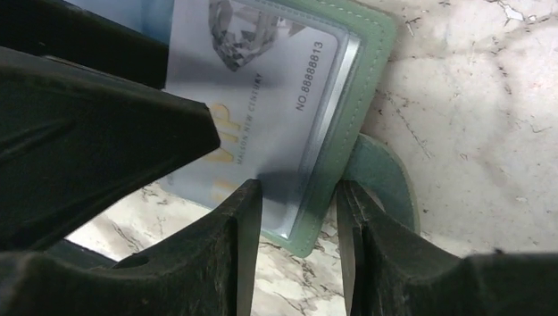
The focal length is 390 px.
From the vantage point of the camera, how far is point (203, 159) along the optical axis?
15.7 centimetres

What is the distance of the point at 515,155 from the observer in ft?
0.40

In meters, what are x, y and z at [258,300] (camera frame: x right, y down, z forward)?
(-0.011, 0.078, 0.217)

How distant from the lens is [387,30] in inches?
4.51

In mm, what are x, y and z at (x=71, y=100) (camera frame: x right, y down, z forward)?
(-45, -13, 88)

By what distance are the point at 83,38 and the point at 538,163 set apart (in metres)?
0.15

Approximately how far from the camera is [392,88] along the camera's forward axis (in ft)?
0.42

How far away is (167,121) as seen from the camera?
101 millimetres

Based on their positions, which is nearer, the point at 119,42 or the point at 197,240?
the point at 197,240

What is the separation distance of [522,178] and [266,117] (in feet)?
0.30

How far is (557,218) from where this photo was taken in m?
0.12

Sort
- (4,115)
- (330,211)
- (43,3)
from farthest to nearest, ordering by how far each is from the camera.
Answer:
(330,211)
(43,3)
(4,115)

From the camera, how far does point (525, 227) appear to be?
0.13 metres

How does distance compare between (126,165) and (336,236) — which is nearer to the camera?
(126,165)

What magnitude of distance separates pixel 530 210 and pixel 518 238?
0.53 inches

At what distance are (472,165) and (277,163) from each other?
2.75 inches

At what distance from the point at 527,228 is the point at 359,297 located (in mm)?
82

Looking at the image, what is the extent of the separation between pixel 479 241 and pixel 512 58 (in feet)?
0.23

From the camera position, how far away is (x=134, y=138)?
10.0cm

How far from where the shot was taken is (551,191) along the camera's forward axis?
0.399ft

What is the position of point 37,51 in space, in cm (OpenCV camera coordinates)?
(-7.2, -3.2, 12.1)

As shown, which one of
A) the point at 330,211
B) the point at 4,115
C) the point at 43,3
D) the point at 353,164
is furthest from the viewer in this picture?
the point at 330,211

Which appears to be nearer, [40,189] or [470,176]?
[40,189]
